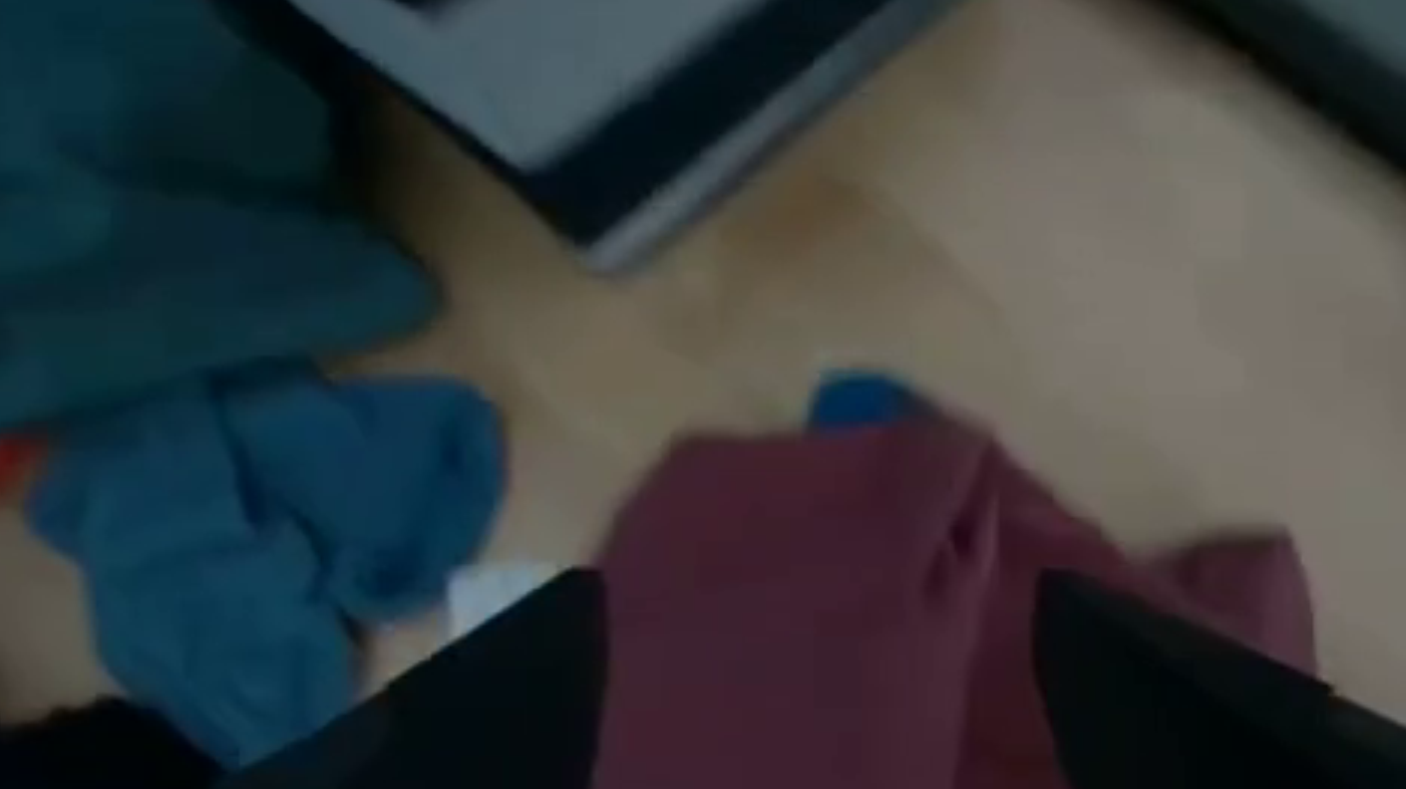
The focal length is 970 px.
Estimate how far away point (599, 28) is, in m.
0.219
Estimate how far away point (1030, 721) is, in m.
0.276
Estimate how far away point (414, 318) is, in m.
0.330
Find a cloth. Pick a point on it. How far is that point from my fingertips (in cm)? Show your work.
Where the fingertips would meet: at (823, 603), depth ≈ 10.9 cm
Cloth: at (270, 503), depth ≈ 31.4 cm
Ahead = object depth − fingertip depth = 31.4 − 10.9 = 20.5 cm
Right of the fingertips ≈ -16.0 cm
Down from the fingertips ≈ 0.2 cm
Total distance = √(ahead² + right² + down²) = √(20.5² + (-16.0)² + 0.2²) = 26.0 cm
